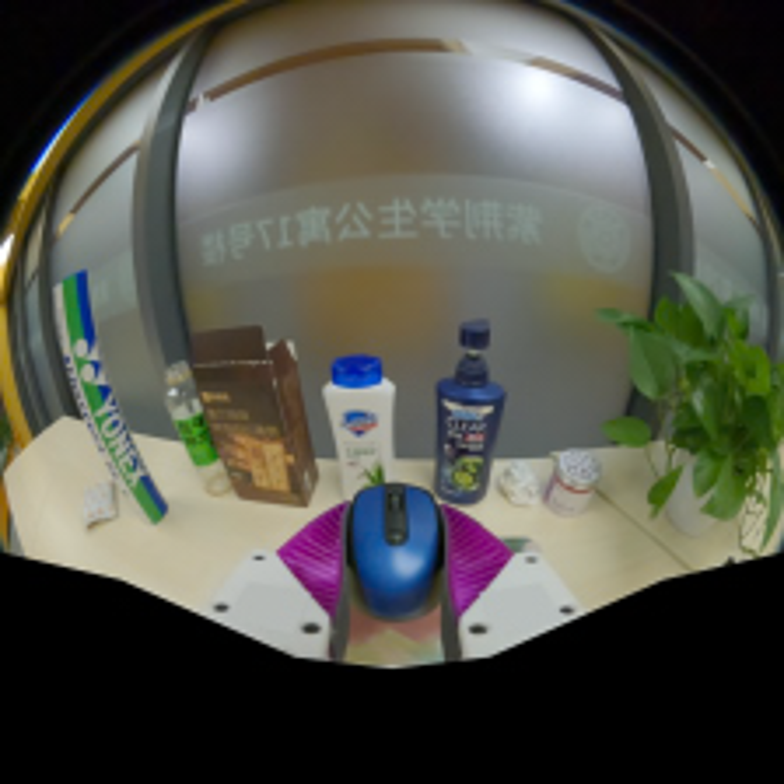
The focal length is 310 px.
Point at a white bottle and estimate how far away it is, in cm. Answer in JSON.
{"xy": [362, 404], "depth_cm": 32.5}
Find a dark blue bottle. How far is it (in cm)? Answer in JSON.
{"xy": [470, 404], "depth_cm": 31.9}
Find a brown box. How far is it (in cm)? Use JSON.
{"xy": [250, 386], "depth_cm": 31.0}
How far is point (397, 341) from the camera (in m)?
0.50
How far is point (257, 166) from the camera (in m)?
0.37
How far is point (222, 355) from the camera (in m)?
0.30
